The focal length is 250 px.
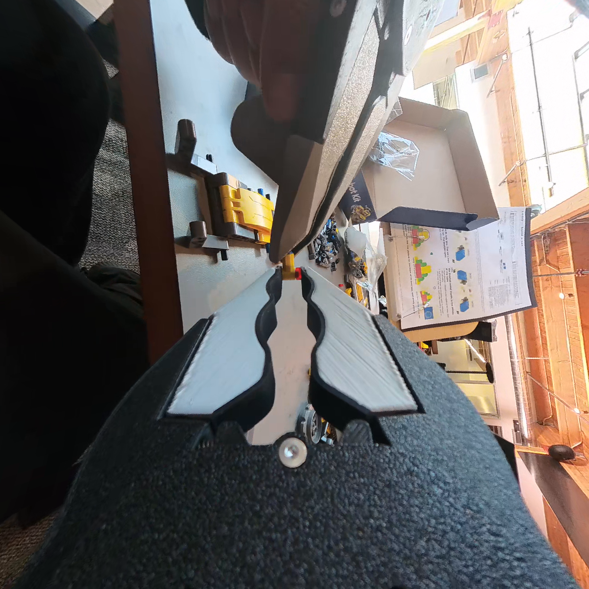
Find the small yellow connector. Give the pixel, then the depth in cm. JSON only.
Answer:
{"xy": [289, 265], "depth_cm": 14.2}

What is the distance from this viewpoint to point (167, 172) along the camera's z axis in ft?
0.452

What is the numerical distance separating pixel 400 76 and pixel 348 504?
186mm

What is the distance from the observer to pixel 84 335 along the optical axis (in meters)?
0.191

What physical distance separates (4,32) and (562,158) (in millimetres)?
7614

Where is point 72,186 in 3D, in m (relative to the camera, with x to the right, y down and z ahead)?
(-0.249, -0.121, 0.278)

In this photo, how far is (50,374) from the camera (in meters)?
0.163

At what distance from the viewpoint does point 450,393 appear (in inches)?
2.69

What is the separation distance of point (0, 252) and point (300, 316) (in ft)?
0.756

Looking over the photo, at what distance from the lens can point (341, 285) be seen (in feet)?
1.422

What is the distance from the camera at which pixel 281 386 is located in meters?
0.224

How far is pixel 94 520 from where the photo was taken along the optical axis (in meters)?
0.045

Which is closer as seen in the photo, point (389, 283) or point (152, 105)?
point (152, 105)

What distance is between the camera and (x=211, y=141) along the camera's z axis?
0.173m

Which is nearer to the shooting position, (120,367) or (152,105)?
(152,105)

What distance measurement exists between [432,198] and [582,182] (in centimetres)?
649.7

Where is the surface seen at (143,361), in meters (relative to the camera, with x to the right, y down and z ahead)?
(-0.154, 0.069, 0.253)
